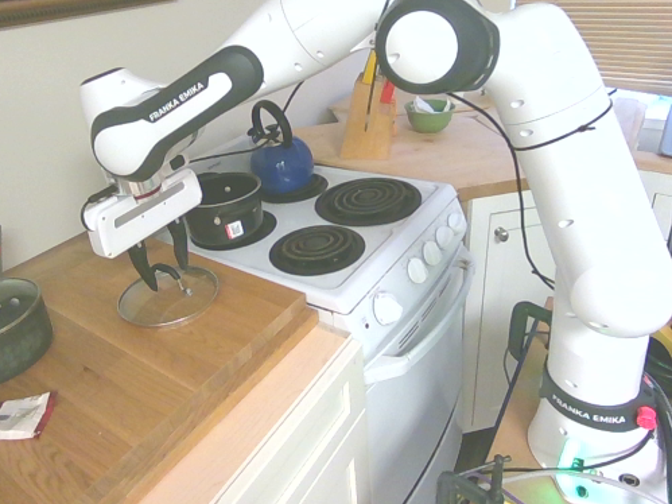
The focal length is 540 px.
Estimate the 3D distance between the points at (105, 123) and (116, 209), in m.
0.178
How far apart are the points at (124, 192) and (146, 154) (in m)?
0.164
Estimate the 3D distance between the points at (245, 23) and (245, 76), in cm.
6.8
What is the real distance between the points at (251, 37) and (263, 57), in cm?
2.7
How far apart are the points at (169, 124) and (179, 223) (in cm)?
29.4
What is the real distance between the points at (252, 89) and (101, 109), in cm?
26.0
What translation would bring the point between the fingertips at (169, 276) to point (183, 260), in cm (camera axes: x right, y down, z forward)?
2.3, -2.6, 0.9
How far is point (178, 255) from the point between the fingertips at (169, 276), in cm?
3.9
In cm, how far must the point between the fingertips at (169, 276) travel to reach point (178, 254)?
4.1
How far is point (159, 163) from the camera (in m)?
0.680
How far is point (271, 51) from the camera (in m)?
0.619
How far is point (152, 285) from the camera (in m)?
0.872
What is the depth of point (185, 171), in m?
0.883
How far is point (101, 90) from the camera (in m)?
0.748
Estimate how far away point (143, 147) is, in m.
0.661
